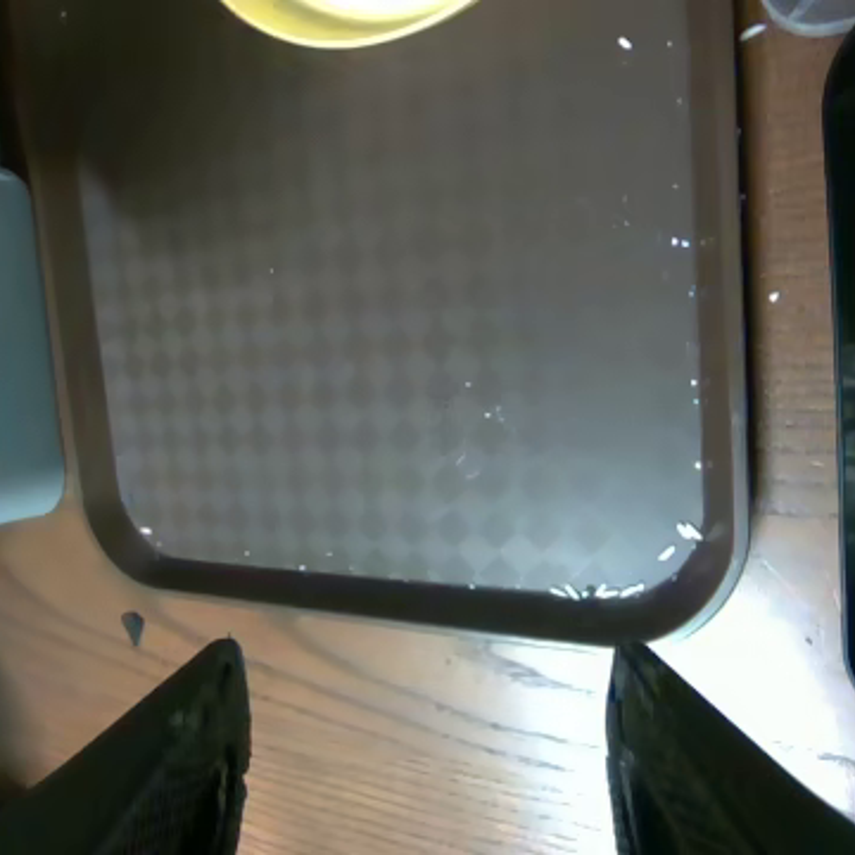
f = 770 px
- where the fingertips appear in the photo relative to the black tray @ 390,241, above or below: below
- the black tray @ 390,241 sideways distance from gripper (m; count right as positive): -0.011
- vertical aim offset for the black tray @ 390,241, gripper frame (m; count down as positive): -0.014
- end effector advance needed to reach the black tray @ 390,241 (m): 0.215
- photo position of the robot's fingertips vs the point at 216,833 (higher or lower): higher
